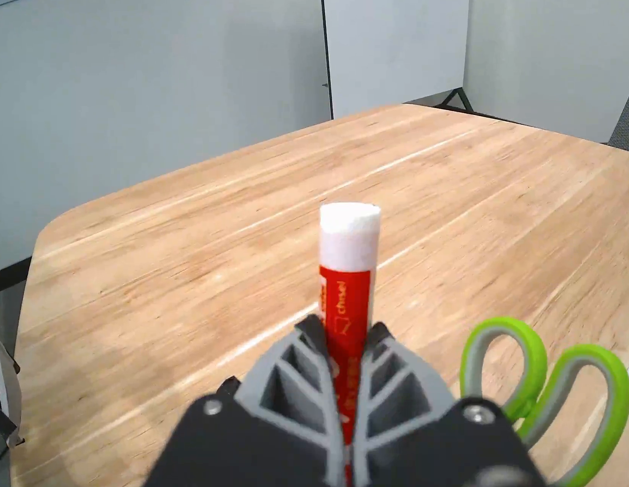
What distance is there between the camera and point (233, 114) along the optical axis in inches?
79.62

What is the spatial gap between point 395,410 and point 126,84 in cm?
198.4

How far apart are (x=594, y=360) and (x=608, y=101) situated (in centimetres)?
257.7

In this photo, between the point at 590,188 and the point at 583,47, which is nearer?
the point at 590,188

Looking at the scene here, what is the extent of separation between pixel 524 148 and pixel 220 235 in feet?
1.976

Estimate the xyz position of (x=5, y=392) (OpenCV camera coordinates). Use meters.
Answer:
(-0.160, 0.077, 0.170)

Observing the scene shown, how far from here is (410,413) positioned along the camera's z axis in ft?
0.280

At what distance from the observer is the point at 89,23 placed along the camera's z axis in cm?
145.6

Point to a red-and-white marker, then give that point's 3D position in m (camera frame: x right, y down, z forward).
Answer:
(346, 264), at (0.008, 0.006, 0.099)

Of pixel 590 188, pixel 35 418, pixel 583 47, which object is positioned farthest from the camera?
pixel 583 47

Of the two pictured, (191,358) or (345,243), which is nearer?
(345,243)

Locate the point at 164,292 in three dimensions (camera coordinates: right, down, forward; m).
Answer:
(-0.183, 0.059, 0.449)

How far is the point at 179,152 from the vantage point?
1.956 m

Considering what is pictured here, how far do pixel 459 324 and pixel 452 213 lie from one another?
21.1 centimetres

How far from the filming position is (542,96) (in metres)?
2.208

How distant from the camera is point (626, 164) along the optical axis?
0.600m

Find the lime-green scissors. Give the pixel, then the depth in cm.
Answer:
(563, 391), 12.7 cm

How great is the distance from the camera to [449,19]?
2260 millimetres

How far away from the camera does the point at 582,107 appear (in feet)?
6.642
